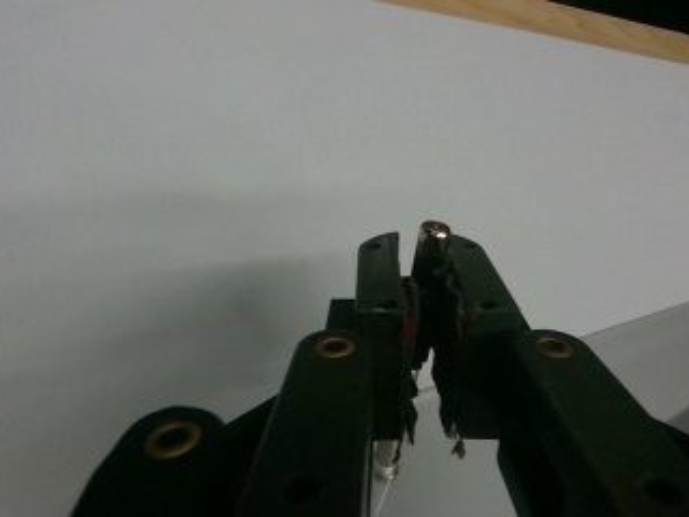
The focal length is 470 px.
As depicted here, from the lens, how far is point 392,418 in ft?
0.272

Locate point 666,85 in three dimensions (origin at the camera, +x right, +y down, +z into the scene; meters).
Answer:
(0.243, -0.131, 0.336)

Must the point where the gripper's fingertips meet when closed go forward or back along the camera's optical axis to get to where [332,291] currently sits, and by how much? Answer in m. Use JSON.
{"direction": "forward", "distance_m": 0.035}

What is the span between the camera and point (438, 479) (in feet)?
0.382

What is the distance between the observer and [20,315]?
113 millimetres

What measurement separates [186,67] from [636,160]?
24.5cm

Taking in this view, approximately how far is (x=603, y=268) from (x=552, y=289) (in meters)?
0.039

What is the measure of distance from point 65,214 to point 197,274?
0.121 ft

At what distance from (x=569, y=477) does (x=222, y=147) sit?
13.9 centimetres

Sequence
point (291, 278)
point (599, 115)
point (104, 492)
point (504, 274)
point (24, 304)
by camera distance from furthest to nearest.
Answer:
point (599, 115)
point (504, 274)
point (291, 278)
point (24, 304)
point (104, 492)

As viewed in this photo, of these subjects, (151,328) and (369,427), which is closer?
(369,427)

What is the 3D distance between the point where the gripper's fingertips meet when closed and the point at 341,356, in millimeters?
45

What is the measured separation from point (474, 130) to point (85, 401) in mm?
185

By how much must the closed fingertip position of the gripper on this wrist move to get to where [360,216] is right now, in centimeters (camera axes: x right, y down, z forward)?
(-1.1, -1.7, 5.4)

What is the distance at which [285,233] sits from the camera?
15.0 centimetres

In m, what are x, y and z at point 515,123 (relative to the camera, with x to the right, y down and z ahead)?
(0.087, -0.068, 0.232)

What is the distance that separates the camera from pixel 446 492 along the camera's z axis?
11.7cm

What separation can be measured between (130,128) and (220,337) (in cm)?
7.3

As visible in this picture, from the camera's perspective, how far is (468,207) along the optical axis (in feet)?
0.619

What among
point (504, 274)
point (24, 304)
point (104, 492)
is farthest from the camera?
point (504, 274)

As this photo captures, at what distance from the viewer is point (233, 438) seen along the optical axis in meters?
0.060

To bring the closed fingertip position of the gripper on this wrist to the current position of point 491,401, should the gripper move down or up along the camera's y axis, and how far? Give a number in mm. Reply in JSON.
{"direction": "down", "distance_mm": 23}

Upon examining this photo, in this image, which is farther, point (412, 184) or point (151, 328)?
point (412, 184)

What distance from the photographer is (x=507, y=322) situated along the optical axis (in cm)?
7.6

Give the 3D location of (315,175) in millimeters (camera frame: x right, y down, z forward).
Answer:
(-10, -29, 166)

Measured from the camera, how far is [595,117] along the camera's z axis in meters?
0.268

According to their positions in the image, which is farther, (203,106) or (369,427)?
(203,106)
